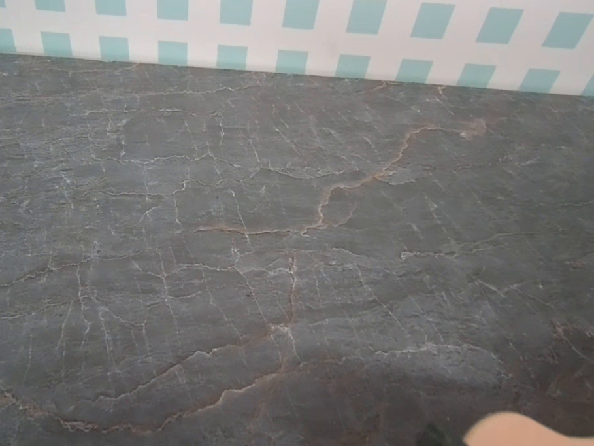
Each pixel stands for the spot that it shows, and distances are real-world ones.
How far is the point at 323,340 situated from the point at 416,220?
0.364ft

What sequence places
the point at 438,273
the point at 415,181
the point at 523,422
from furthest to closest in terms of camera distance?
the point at 415,181 > the point at 438,273 > the point at 523,422

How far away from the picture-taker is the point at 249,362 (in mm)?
215

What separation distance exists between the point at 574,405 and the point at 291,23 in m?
0.33

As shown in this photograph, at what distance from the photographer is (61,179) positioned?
10.53 inches

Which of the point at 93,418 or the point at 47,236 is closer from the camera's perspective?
the point at 93,418

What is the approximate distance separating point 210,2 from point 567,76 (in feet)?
1.15

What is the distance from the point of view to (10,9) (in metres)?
0.36

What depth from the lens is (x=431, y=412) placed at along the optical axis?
0.22 m

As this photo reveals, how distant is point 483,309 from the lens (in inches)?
10.53

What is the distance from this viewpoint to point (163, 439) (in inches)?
7.20

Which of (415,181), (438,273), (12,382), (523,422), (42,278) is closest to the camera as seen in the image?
(523,422)

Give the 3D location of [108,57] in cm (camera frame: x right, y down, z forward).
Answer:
(-19.2, -15.8, 40.9)

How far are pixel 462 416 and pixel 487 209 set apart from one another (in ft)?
0.47

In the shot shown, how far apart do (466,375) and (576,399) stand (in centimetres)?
4.8

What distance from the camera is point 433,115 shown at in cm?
39.4

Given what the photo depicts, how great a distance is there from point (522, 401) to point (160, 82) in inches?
12.44

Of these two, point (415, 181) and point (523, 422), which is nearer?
point (523, 422)

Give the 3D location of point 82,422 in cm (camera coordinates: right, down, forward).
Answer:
(-9.3, 8.1, 17.7)

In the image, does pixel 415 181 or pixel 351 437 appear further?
pixel 415 181

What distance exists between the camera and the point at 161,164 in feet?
0.97

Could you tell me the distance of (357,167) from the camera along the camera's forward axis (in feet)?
1.09

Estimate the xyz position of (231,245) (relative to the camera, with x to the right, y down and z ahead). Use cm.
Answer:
(-4.0, 1.2, 26.1)
